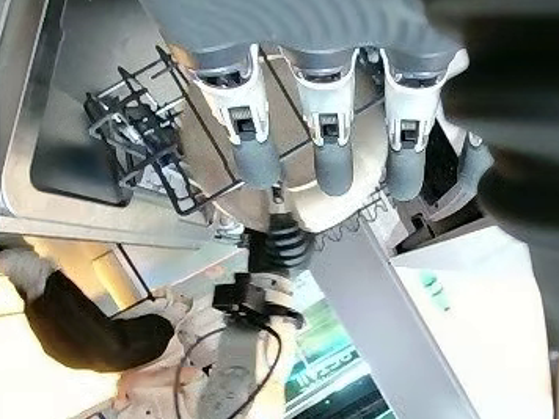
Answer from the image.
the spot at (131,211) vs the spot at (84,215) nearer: The spot at (84,215).
